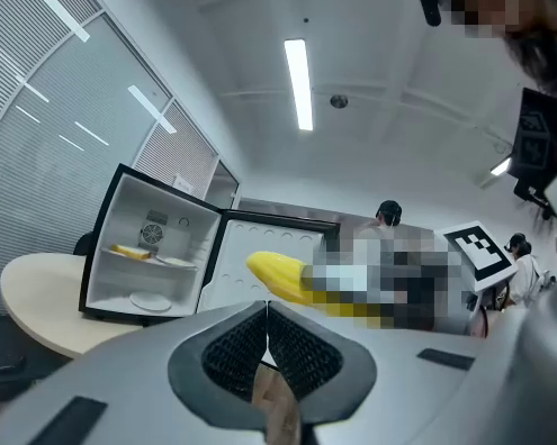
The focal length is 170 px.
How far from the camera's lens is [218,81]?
194.2cm

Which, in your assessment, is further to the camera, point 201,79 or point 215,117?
point 215,117

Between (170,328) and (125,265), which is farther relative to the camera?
(125,265)

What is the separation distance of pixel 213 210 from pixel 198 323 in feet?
1.94

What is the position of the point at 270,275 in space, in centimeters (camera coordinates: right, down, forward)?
(-0.8, 5.6, 17.3)

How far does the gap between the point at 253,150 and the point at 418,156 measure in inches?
135.55

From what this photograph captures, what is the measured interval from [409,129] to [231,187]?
3498mm

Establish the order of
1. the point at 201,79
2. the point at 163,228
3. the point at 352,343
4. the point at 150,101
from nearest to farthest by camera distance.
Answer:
the point at 352,343, the point at 163,228, the point at 150,101, the point at 201,79

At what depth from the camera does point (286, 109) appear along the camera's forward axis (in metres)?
2.57

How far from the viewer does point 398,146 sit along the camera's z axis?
288.2 cm

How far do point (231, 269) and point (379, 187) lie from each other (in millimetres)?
3187

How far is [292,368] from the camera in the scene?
8.0 centimetres

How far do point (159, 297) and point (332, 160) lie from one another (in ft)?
10.98

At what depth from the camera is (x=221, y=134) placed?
7.721 feet

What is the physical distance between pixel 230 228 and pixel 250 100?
282.2 centimetres

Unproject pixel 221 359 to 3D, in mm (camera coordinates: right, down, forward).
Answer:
(-25, 64, 64)

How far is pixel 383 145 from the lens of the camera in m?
2.96

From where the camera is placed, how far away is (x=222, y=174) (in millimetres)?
2850

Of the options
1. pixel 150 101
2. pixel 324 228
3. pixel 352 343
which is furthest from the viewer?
pixel 150 101

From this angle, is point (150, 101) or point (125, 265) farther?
point (150, 101)

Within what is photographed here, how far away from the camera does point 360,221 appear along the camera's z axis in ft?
9.31

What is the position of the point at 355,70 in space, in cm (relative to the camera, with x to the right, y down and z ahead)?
(113.8, -214.9, 181.8)

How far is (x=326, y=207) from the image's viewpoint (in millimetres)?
3008
